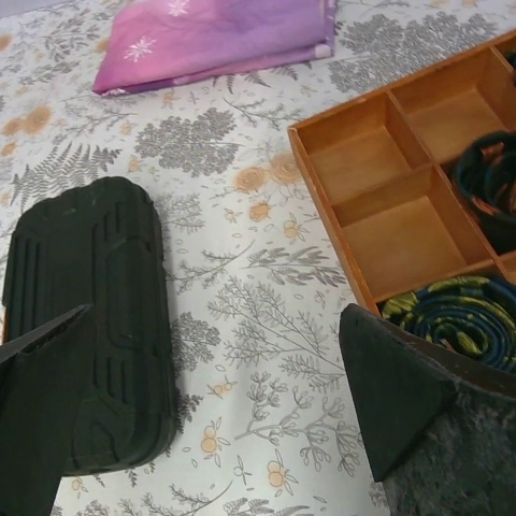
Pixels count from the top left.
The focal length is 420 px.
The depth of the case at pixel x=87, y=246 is 0.364 m.
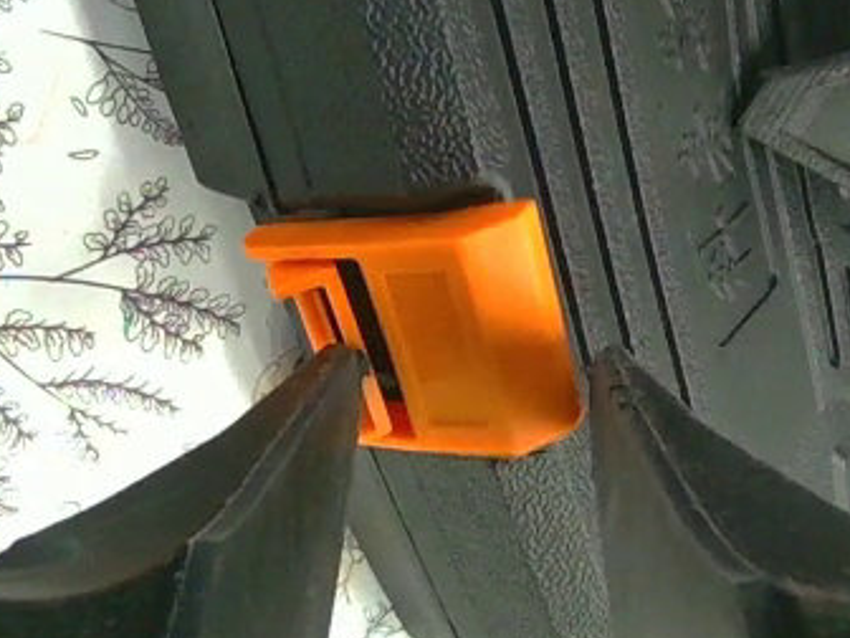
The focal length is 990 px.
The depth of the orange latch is 0.138 m.
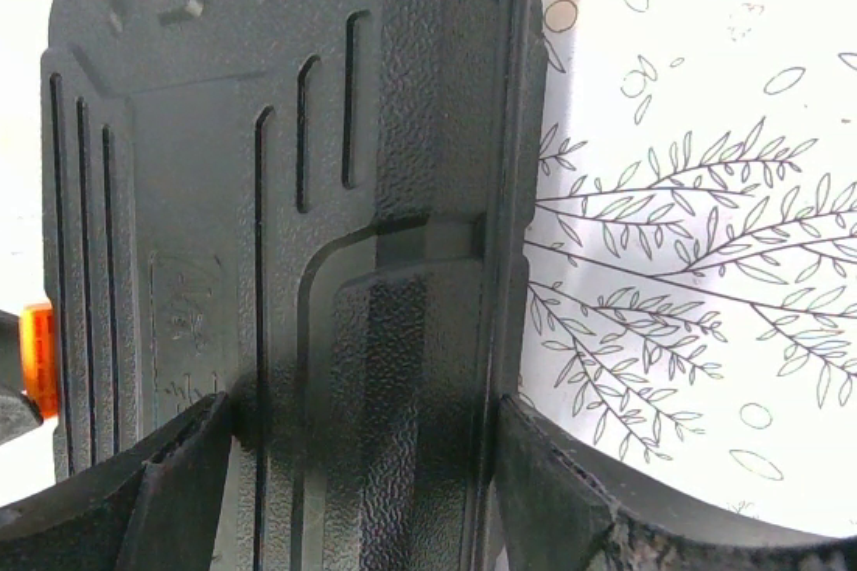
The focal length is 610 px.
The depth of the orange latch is 0.199 m.
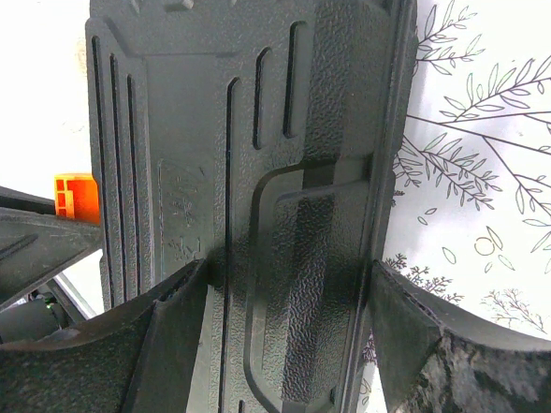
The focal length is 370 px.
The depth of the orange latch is 0.201 m.
